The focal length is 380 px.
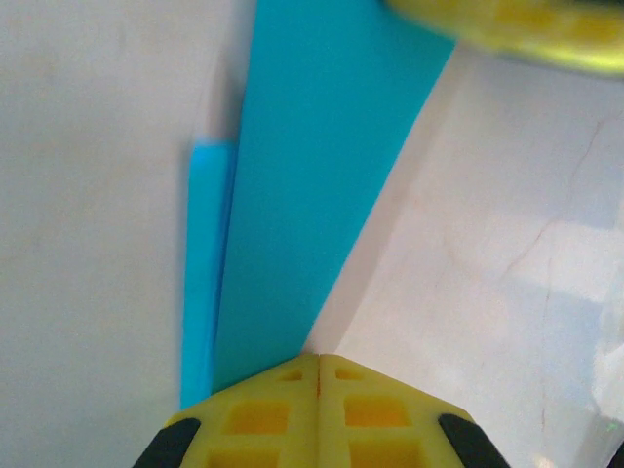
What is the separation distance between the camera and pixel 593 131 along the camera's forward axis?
0.165 m

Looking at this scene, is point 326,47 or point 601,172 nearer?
point 326,47

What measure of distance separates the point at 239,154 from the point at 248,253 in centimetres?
2.0

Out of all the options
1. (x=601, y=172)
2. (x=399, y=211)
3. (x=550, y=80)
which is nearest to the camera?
(x=399, y=211)

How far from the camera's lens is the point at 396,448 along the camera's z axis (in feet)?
0.189

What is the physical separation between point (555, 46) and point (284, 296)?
0.248 feet

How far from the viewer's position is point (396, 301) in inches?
4.28

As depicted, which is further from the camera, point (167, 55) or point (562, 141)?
point (562, 141)

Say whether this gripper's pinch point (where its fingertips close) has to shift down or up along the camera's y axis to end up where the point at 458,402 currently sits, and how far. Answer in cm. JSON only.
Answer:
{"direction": "down", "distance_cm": 2.8}

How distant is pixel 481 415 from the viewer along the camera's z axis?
15.5 centimetres

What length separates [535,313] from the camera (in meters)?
0.167

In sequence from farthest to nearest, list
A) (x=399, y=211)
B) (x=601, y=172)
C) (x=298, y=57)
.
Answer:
(x=601, y=172) > (x=399, y=211) > (x=298, y=57)

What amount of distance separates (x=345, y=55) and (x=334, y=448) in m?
0.074

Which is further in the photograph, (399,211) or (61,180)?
(399,211)

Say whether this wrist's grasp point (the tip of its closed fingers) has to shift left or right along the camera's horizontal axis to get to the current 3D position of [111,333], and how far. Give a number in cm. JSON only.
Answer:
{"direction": "left", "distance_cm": 3.6}

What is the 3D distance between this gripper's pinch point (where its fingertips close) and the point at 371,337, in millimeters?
20

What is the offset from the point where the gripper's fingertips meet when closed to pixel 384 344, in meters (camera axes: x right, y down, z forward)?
(0.019, -0.003, 0.016)

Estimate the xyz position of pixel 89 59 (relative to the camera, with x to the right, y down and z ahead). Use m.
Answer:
(-0.033, -0.026, 0.056)

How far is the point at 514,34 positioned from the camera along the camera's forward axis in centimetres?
7.4

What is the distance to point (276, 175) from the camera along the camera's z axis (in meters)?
0.078

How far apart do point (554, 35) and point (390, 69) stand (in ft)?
0.107

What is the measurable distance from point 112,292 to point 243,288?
0.024 m

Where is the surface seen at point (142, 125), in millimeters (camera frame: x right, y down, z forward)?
(-28, -18, 62)

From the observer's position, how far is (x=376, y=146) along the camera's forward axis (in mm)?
92

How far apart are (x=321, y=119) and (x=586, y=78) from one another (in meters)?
0.132

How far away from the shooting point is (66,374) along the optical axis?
0.063 meters

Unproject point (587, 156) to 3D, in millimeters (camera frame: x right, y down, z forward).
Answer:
(120, -34, 166)
